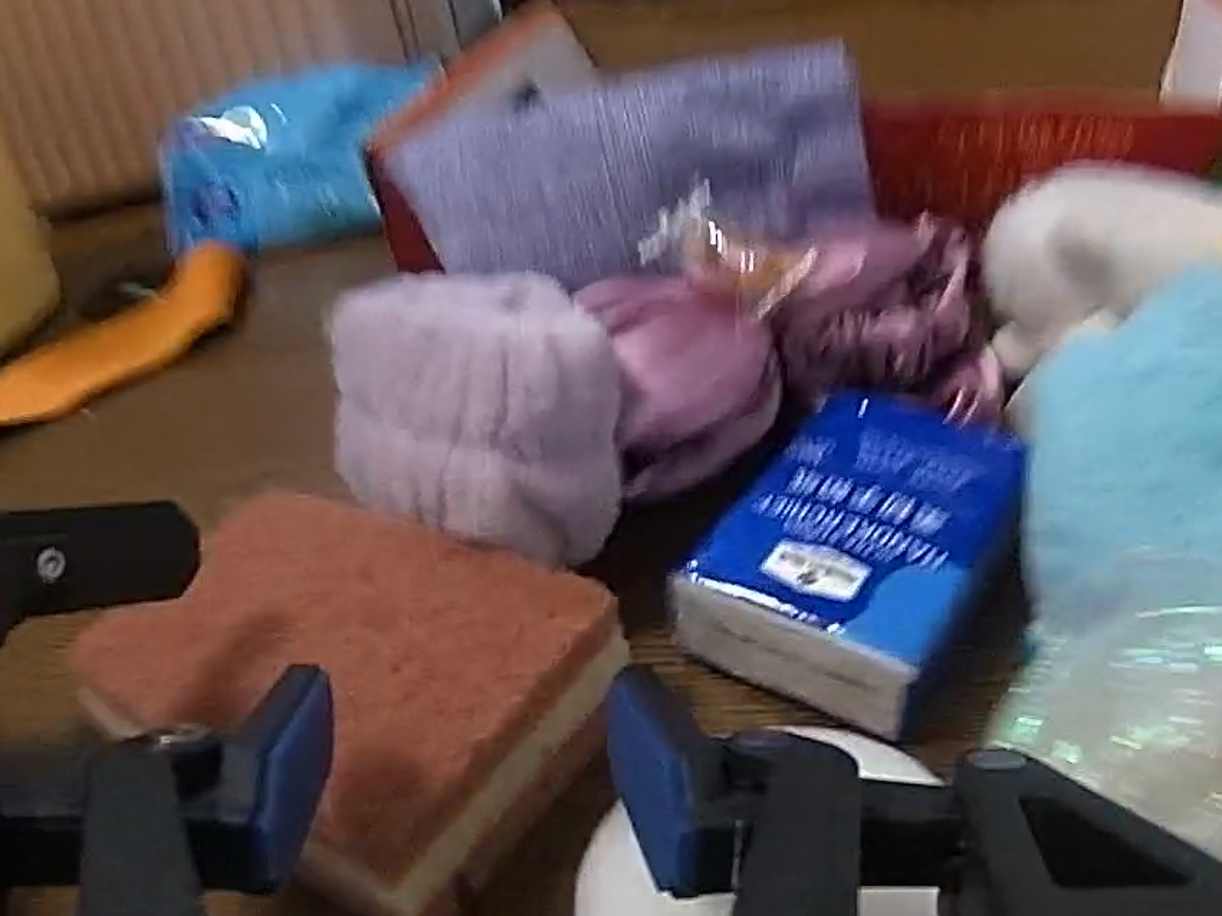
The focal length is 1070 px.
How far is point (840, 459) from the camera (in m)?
0.22
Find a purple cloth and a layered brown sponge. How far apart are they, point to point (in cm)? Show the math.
Purple cloth: pixel (552, 189), depth ≈ 28.8 cm
Layered brown sponge: pixel (472, 669), depth ≈ 18.5 cm
Difference in the image plane ≈ 11.1 cm
Depth difference = 28.8 − 18.5 = 10.3 cm
Distance = √(difference in the image plane² + depth difference²) = √(11.1² + 10.3²) = 15.1 cm
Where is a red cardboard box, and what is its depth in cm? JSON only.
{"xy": [999, 124], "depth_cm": 26.7}
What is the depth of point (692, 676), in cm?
21.3
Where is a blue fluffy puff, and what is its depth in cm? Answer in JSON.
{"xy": [1215, 429], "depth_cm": 15.1}
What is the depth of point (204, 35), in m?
0.55
